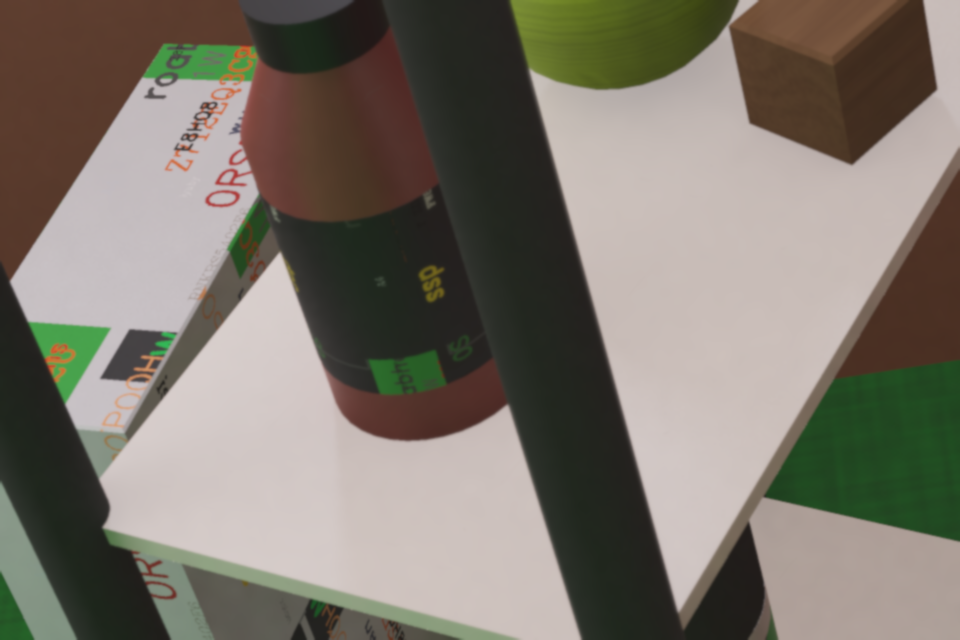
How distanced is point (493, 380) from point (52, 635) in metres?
0.232

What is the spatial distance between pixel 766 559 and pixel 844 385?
0.089 metres

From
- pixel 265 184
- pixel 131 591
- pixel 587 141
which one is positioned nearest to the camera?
pixel 265 184

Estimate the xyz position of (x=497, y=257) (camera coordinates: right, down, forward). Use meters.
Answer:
(0.003, -0.011, 0.498)

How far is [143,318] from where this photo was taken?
77.9 centimetres

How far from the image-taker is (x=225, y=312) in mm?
794

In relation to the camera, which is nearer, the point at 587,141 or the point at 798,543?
the point at 587,141

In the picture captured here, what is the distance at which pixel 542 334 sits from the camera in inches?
20.08

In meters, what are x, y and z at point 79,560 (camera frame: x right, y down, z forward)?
(-0.092, 0.055, 0.654)

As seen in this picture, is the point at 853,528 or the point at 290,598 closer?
the point at 290,598

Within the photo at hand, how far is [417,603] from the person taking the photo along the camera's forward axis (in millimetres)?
613

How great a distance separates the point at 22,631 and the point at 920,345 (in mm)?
612

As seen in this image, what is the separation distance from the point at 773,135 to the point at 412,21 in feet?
0.826

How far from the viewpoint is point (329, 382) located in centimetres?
65.9

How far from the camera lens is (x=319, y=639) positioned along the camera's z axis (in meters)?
0.861

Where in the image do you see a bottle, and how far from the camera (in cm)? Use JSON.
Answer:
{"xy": [364, 221], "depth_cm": 60.8}

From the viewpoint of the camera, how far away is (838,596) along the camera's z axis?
929mm

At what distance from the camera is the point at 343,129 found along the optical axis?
1.962 ft
